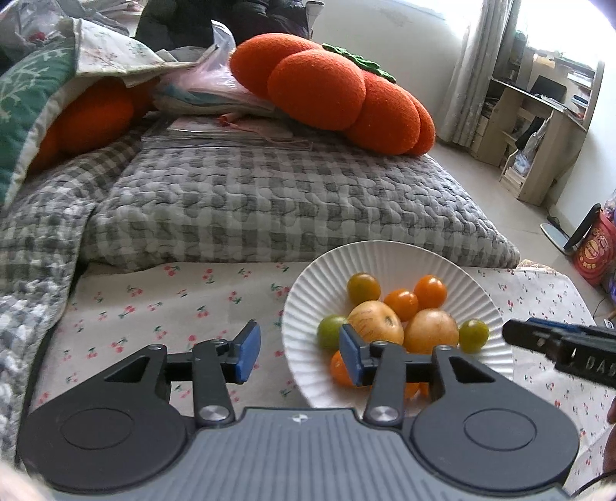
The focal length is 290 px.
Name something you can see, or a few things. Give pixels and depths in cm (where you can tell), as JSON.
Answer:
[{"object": "white ribbed plate", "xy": [385, 256], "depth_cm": 28.6}, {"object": "green tomato", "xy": [331, 331]}]

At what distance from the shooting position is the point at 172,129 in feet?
1.165

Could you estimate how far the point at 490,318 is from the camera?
23.5 cm

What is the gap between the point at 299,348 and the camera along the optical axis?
8.00 inches

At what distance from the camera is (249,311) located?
0.262 m

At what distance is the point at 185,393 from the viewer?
201 millimetres

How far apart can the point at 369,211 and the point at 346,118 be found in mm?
135

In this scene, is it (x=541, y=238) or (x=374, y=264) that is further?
(x=541, y=238)

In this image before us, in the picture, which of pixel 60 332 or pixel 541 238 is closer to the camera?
pixel 60 332

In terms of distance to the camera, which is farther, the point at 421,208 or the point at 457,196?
the point at 457,196

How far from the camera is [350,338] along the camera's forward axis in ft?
0.401

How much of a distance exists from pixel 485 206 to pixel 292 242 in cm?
149.3

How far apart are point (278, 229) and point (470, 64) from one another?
2243 mm

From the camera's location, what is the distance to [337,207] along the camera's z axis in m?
0.307

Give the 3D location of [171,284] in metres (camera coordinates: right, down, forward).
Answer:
(-0.129, 0.022, 0.271)

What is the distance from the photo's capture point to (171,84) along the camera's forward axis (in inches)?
15.50

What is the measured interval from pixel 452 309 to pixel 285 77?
1.090 ft

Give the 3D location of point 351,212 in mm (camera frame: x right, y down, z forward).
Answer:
(57, -56, 308)
